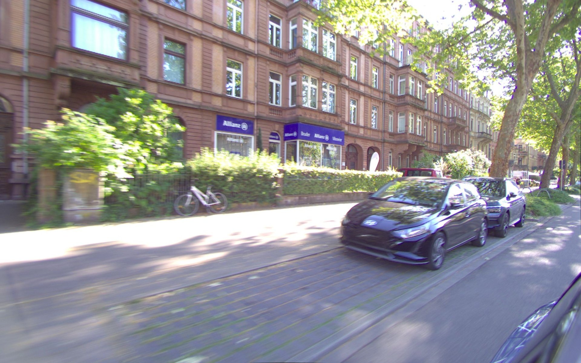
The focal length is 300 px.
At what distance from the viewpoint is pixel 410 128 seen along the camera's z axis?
99.4 ft

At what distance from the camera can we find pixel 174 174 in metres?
9.41

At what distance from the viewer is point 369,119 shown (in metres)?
27.8

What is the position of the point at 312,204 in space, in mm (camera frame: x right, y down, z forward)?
(1127, 1105, 13046)

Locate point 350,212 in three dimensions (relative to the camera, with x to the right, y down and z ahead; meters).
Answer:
(1.17, 0.60, 5.49)

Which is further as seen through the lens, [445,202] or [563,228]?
[563,228]

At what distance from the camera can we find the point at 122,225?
24.4ft

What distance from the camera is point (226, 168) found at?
34.2 ft

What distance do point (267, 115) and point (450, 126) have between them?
106 feet

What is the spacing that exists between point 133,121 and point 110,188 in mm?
2328

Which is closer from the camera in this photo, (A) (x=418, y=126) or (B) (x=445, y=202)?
(B) (x=445, y=202)

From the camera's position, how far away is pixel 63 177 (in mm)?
7085

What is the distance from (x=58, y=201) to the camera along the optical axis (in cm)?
726

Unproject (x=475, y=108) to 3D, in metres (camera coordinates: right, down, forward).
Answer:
(30.80, -10.85, 48.89)

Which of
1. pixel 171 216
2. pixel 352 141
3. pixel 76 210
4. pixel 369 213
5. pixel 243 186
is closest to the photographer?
pixel 369 213

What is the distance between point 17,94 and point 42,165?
6873 millimetres

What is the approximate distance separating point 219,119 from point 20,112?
336 inches

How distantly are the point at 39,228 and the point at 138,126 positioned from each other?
3.86 m

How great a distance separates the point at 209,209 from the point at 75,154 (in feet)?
12.9

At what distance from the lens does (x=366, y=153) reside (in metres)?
27.6

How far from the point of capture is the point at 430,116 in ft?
121

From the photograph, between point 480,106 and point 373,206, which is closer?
point 373,206

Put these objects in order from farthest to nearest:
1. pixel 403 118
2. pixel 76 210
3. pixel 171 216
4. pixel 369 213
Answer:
pixel 403 118 → pixel 171 216 → pixel 76 210 → pixel 369 213
